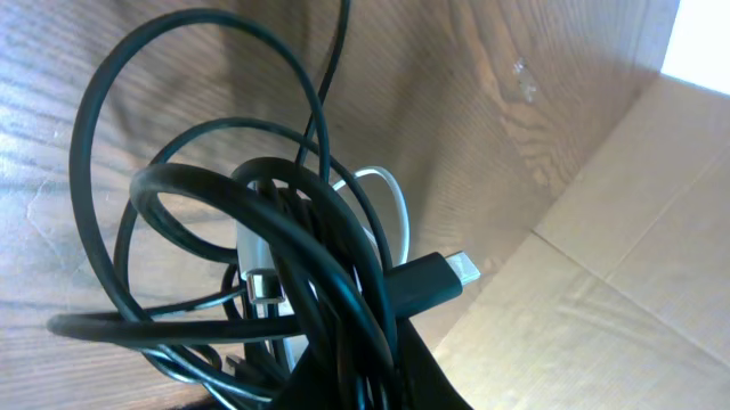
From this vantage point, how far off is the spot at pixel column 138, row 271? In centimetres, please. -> Roughly 21.4 cm.
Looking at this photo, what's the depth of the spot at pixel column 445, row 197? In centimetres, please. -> 42.8 cm, roughly.
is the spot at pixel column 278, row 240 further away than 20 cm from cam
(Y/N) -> N
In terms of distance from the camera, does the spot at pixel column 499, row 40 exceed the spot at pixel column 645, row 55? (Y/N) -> N
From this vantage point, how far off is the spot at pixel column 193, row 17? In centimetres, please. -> Maybe 15.5 cm.
